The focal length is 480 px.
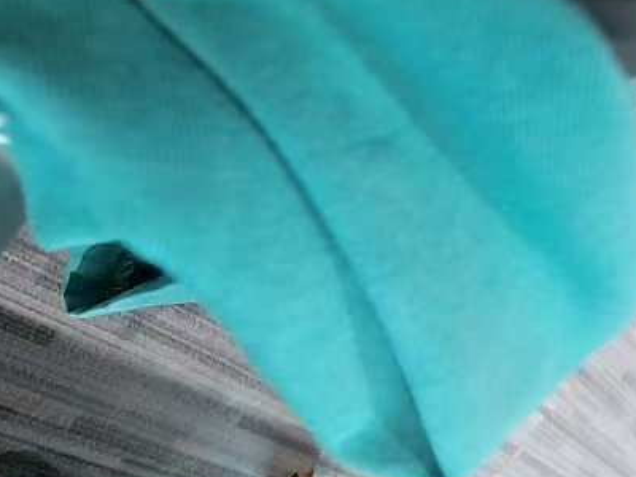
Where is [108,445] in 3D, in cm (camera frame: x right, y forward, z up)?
(-40.1, 98.1, -39.7)

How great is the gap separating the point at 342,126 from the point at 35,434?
3.451ft

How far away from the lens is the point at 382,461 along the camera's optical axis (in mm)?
86

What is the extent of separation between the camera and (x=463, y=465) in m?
0.085

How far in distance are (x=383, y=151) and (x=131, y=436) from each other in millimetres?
1074

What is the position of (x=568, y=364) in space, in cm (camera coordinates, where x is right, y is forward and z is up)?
(4.5, 8.6, -2.2)

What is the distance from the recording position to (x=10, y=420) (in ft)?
2.894

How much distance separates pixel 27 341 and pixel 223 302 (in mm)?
904

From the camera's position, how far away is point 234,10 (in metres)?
0.062

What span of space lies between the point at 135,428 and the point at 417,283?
105.4cm

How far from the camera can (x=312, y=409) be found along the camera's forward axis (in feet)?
0.272

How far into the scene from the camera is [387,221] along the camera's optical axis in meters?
0.067

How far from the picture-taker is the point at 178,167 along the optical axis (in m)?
0.065

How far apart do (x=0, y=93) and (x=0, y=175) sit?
0.268ft

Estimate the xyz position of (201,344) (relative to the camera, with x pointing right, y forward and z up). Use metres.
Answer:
(-0.226, 0.963, -0.203)

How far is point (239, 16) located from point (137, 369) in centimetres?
97.0

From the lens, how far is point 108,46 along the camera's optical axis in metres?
0.063

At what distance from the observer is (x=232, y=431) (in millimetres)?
1084
